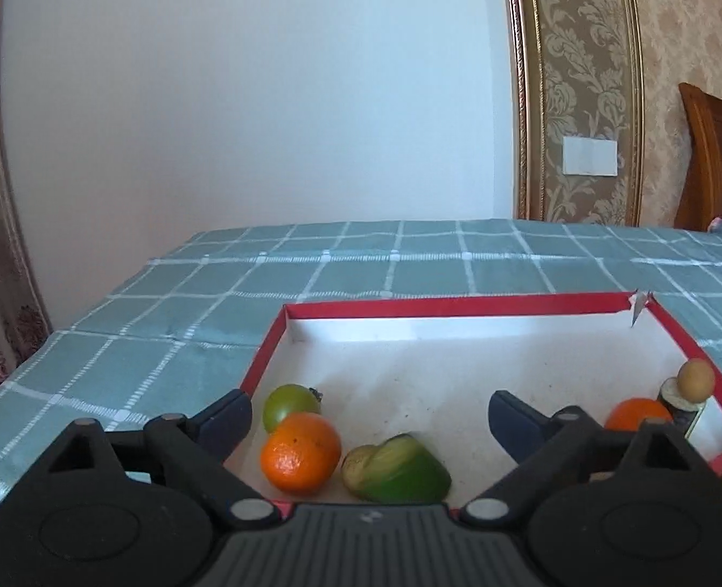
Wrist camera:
* **farther one between point (170, 323) and point (92, 247):** Point (92, 247).
* **point (601, 257) to point (444, 385) depth separation:** 20 centimeters.
* **3D distance between point (601, 257) and point (365, 457):** 45 centimeters.
